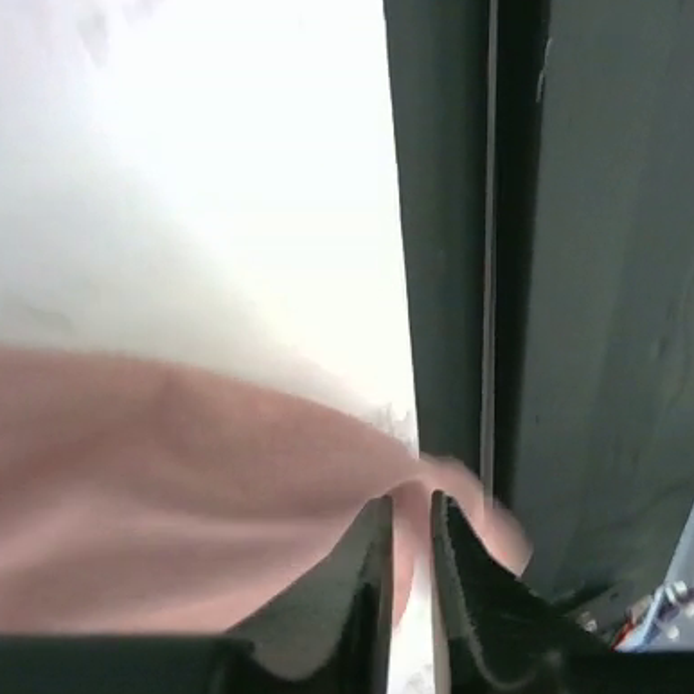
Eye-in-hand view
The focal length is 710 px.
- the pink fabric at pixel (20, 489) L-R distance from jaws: left by 8.6 centimetres
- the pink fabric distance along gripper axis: 0.7 centimetres
